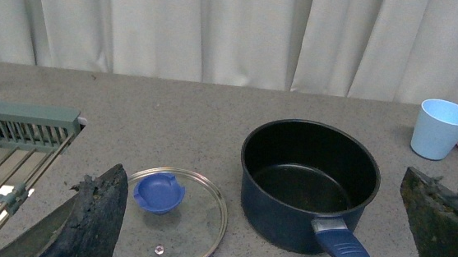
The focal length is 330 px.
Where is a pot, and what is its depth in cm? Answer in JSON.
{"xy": [311, 179], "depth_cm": 48.5}
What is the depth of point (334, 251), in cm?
29.9
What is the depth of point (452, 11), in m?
0.60
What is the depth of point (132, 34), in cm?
69.3
